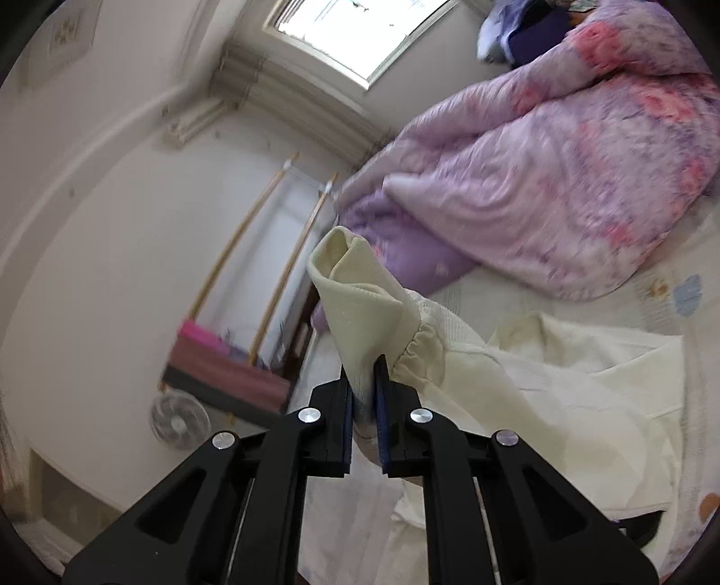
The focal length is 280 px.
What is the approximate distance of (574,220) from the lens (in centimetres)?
33.4

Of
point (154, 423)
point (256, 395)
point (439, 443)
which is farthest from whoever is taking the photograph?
point (256, 395)

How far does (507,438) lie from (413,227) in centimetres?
72.0

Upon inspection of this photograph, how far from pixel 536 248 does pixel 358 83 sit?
2586mm

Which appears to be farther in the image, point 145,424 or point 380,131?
point 380,131

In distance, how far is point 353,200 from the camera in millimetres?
1216

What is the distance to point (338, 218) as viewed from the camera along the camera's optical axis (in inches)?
54.46

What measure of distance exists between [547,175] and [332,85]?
2.622 meters

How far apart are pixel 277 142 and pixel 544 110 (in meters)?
2.781

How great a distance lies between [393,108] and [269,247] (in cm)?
178.1

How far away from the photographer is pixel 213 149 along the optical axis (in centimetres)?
204.5

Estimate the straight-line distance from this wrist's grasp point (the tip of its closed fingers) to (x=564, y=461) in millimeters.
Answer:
218

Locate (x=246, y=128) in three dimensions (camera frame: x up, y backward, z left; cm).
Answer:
(171.0, -234.6, 118.3)

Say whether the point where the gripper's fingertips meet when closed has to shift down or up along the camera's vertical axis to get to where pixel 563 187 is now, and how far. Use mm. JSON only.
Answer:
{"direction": "up", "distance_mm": 214}

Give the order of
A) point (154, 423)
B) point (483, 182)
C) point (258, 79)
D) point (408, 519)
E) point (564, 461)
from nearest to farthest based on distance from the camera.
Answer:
1. point (564, 461)
2. point (408, 519)
3. point (483, 182)
4. point (154, 423)
5. point (258, 79)

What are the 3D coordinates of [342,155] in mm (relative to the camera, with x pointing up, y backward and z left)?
(1504, -2773, 202)

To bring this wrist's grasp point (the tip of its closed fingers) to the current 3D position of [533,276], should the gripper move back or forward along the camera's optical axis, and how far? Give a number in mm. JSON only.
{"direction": "forward", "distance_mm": 290}

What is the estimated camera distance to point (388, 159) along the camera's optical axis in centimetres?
103.2

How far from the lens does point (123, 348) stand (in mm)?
1229

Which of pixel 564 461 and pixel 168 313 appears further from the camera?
pixel 168 313

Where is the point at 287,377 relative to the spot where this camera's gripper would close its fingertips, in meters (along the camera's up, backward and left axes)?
(-0.497, -1.575, 0.477)

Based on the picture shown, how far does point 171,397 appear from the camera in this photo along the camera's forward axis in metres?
1.161

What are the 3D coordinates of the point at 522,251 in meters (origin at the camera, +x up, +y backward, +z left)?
(0.076, -0.438, -0.288)

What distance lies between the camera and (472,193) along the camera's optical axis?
0.505 meters

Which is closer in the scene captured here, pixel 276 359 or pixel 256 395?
pixel 256 395

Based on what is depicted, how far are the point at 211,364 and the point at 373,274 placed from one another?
1555 millimetres

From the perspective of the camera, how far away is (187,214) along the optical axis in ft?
5.771
